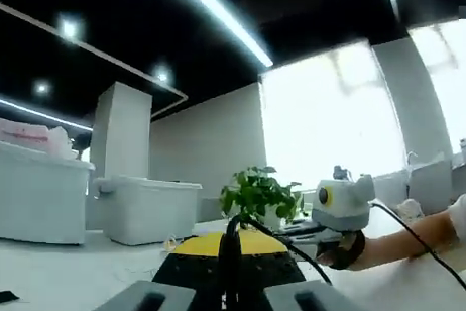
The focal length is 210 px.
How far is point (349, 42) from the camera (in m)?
2.499
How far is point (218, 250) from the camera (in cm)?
8.1
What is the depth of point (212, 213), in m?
2.975
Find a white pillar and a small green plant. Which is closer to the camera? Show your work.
White pillar: pixel (119, 149), depth ~ 261.9 cm
Small green plant: pixel (254, 190), depth ~ 96.4 cm
Comparison: 96.4 < 261.9
Closer to the camera: small green plant
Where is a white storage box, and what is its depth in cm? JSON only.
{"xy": [146, 210], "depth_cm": 65.9}
